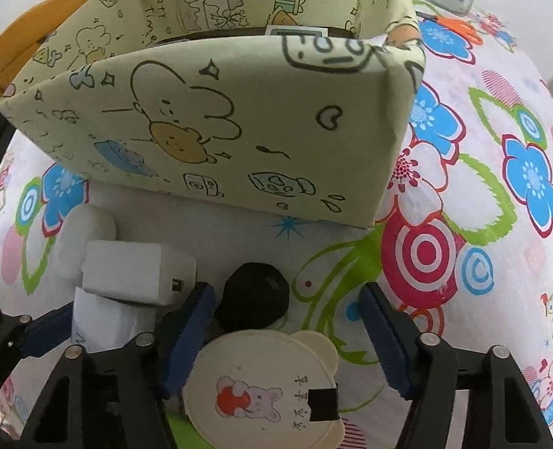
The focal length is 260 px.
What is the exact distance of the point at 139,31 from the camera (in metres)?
0.152

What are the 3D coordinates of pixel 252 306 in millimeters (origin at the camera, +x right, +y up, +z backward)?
(-11, -39, -121)

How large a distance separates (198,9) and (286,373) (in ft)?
0.810

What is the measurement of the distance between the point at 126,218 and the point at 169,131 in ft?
0.331

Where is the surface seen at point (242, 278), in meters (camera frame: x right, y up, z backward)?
(-0.017, -0.027, -0.126)

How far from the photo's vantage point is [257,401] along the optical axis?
0.102 meters

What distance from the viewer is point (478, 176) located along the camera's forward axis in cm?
13.2

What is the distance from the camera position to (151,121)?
0.067 meters

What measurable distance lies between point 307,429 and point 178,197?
5.58 inches

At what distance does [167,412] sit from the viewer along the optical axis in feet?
0.352

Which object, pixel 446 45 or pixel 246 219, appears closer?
pixel 246 219

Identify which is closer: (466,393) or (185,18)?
(466,393)

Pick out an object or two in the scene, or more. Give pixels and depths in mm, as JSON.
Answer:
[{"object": "printed bear", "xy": [263, 392], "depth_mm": 103}]

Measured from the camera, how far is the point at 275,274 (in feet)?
0.410

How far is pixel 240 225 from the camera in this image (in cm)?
13.6

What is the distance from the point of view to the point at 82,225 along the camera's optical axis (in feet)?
0.419

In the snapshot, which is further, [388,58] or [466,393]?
[466,393]

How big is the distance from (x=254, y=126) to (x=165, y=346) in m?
0.071
